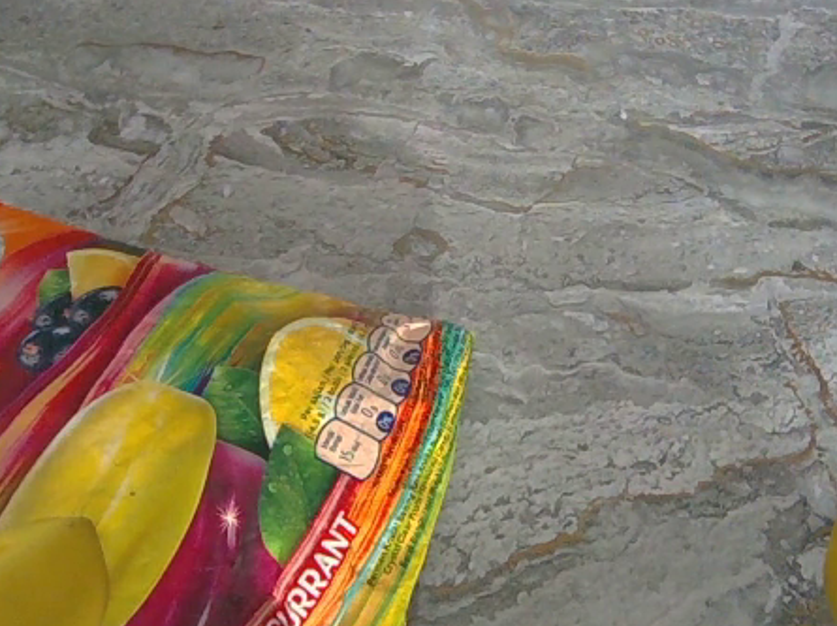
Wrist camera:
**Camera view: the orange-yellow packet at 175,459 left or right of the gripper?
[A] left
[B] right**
A

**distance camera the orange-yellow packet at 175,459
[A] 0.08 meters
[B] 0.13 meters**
B

